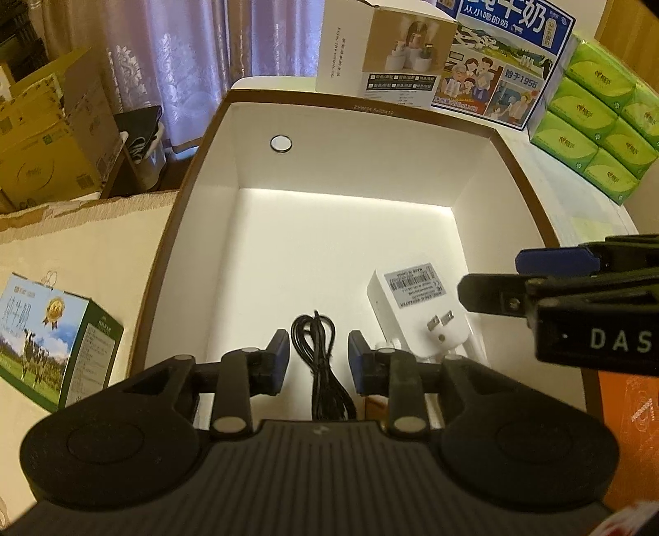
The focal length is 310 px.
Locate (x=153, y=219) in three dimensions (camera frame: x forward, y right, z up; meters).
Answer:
(0.625, -0.382, 0.098)

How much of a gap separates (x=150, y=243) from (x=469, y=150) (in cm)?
61.5

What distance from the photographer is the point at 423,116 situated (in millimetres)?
234

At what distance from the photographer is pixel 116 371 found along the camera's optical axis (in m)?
0.44

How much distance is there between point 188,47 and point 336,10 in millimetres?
1106

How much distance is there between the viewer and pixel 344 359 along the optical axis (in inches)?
9.13

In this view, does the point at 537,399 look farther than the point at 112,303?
No

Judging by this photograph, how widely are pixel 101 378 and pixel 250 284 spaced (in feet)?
1.31

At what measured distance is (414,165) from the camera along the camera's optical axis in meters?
0.28

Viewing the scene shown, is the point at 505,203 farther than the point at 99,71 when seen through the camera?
No

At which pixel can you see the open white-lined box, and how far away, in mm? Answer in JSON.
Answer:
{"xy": [230, 136], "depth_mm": 243}

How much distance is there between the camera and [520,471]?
0.129 ft

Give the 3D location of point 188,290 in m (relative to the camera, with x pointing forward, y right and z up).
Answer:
(0.175, -0.081, -0.017)

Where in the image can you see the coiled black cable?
[317, 349]

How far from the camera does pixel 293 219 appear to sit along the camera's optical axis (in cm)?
29.9

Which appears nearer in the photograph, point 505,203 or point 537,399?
point 537,399

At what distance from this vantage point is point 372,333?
0.24m

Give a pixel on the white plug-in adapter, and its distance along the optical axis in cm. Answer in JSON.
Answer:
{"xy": [411, 304], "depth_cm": 22.4}

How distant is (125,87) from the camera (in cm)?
107.1

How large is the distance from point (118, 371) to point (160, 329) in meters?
0.45
